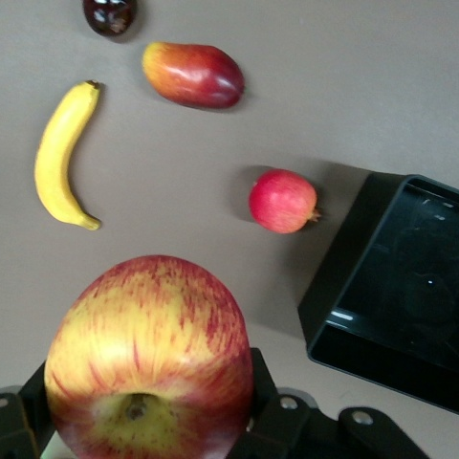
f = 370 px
[request] Does the pinkish-red fruit seen at (282, 196) stretch wider than 5 cm? Reply YES or NO.
[reply] YES.
[request] The box or the dark fruit seen at (110, 18), farther from camera?
[reply] The box.
[request] From the camera, how far is the banana, in centimeters?
[reply] Approximately 45.0 cm.
[request] Measure the straight-line distance from the banana seen at (72, 115) to the box seen at (390, 310). Report lengths in centimeters.
[reply] Approximately 50.8 cm.
